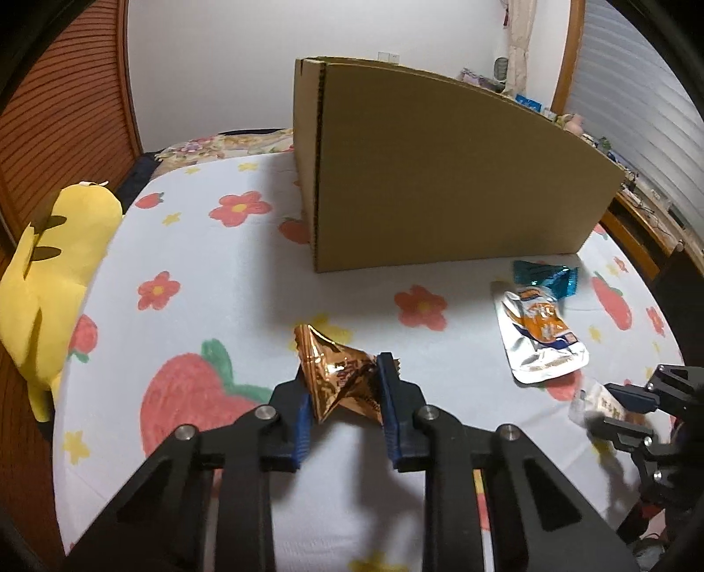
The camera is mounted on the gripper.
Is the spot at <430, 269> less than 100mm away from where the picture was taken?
nope
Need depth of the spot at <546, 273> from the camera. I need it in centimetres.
18cm
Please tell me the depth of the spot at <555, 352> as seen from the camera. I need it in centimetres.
13cm
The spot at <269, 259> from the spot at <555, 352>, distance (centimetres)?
20cm
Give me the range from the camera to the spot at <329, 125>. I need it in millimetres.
97mm
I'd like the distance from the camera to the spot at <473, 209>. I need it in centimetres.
15cm
